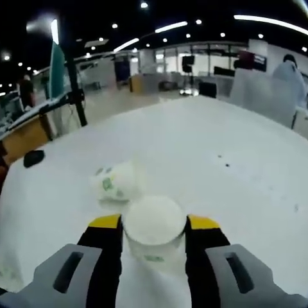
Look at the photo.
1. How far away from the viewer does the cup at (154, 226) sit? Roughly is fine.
9 cm.
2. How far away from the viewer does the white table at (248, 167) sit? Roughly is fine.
26 cm.
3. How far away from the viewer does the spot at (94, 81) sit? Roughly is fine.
465 cm.
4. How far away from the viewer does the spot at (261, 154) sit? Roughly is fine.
30 cm.
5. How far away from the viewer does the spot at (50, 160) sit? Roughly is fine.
33 cm.
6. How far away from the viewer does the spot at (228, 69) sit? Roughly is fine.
341 cm.
